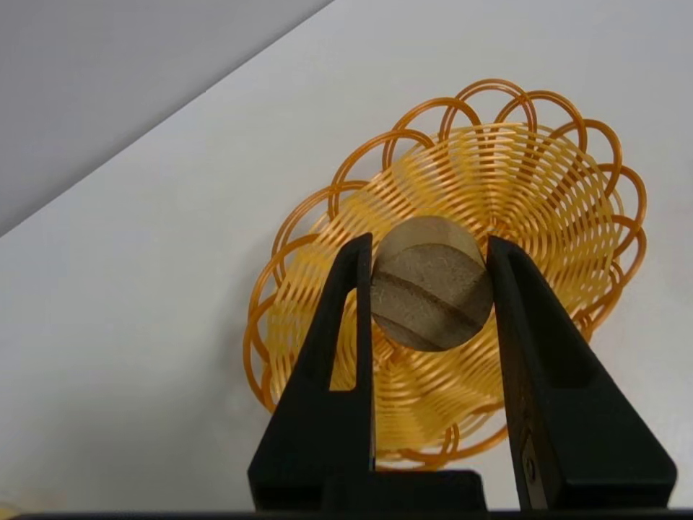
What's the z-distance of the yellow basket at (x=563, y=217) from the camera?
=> Roughly 20.4 cm from the viewpoint.
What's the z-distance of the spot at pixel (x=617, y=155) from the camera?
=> Roughly 19.3 cm from the viewpoint.
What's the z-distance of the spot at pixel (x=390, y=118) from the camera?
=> Roughly 27.8 cm from the viewpoint.
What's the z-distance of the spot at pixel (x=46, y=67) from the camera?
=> Roughly 23.2 cm from the viewpoint.
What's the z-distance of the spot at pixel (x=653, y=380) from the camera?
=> Roughly 20.3 cm from the viewpoint.
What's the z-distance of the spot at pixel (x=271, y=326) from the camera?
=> Roughly 18.5 cm from the viewpoint.
